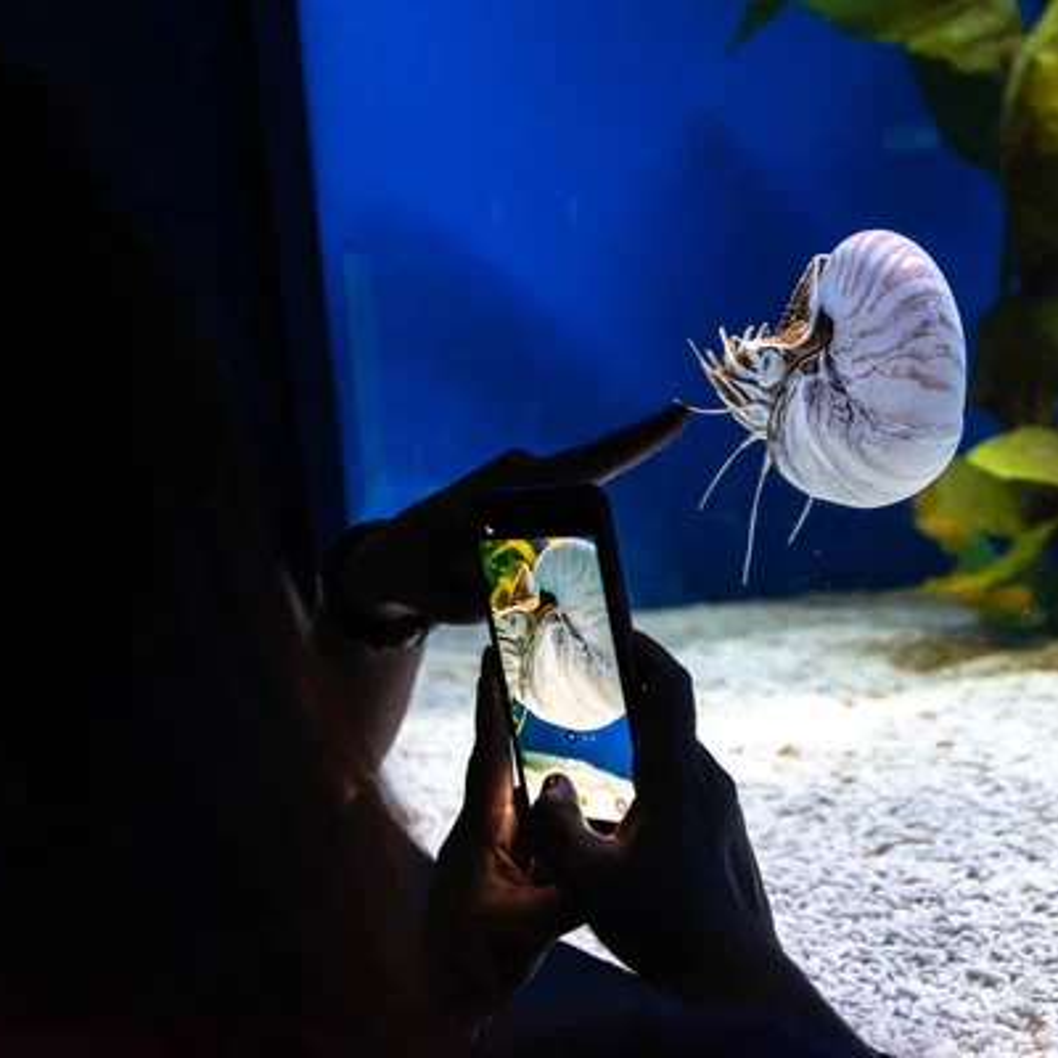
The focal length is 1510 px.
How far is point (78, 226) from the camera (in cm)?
59.0
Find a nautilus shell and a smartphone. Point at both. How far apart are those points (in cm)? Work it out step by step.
Nautilus shell: pixel (850, 379), depth ≈ 74.8 cm
Smartphone: pixel (562, 641), depth ≈ 69.4 cm
Gap in the image plane ≈ 18.8 cm
Depth gap = 74.8 − 69.4 = 5.4 cm
Total distance = √(gap in the image plane² + depth gap²) = √(18.8² + 5.4²) = 19.6 cm
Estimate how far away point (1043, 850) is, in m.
0.989
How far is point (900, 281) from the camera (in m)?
0.730
